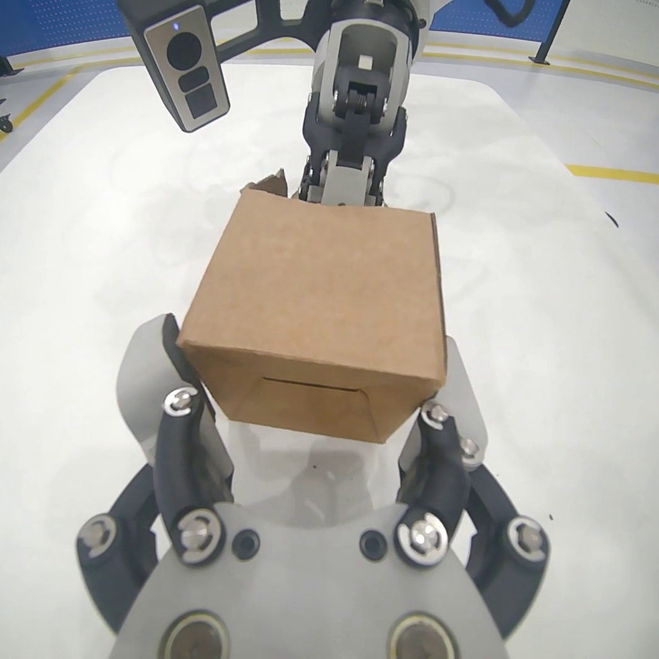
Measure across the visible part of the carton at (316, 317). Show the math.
Real span ≈ 7.8 cm
Edge pixels: (192, 302), (443, 333)
Span in pixels = √((443 - 192)² + (333 - 302)²) = 253 px
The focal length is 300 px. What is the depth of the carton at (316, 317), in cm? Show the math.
Depth = focal length · real span / span in pixels = 300 · 7.8 / 253 = 9.2 cm
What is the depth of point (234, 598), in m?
0.049
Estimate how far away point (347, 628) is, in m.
0.046
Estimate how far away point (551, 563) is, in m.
0.123
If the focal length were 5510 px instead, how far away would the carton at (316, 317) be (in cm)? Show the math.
Depth = focal length · real span / span in pixels = 5510 · 7.8 / 253 = 169.9 cm
